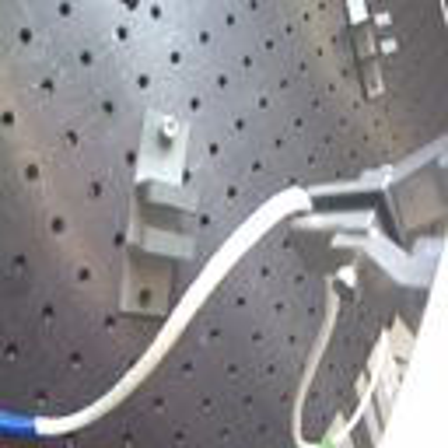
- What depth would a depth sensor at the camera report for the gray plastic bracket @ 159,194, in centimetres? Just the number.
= 17.7
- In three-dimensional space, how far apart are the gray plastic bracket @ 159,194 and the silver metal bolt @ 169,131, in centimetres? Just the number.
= 3.6
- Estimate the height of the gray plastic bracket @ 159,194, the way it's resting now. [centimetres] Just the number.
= 2.8
